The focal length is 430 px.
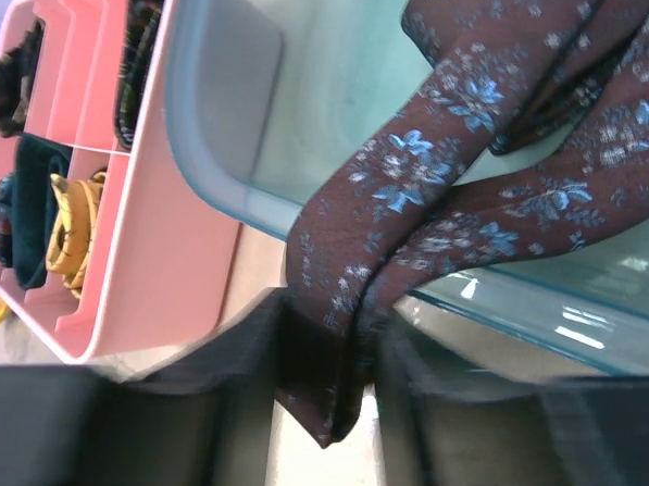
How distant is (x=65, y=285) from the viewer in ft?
0.955

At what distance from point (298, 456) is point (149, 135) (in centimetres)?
18.4

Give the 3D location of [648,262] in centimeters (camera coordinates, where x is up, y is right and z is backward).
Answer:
(-0.7, 11.2, -14.5)

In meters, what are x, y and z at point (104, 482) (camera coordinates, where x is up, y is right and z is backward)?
(-0.022, -0.020, -0.039)

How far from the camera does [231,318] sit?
275mm

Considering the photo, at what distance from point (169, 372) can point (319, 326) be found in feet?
0.170

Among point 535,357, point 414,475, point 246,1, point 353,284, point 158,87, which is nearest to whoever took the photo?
point 414,475

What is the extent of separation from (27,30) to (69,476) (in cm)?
48.4

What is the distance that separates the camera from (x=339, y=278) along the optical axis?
0.380 ft

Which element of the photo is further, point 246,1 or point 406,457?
point 246,1

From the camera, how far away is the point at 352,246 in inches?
4.52

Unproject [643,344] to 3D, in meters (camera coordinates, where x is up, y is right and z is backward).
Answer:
(-0.022, 0.069, -0.091)

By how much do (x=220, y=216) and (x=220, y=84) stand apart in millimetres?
78

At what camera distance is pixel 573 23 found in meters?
0.125

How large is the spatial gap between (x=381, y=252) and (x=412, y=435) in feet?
0.166

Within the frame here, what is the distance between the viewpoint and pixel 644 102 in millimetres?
129

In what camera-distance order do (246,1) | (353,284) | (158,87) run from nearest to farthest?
(353,284), (158,87), (246,1)

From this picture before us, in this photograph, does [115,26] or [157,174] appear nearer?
[157,174]

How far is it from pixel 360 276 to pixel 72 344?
20.3cm

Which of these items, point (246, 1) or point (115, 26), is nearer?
point (246, 1)

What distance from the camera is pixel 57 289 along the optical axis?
0.302 meters

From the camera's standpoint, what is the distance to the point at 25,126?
365 mm

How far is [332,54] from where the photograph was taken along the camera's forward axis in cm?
24.2
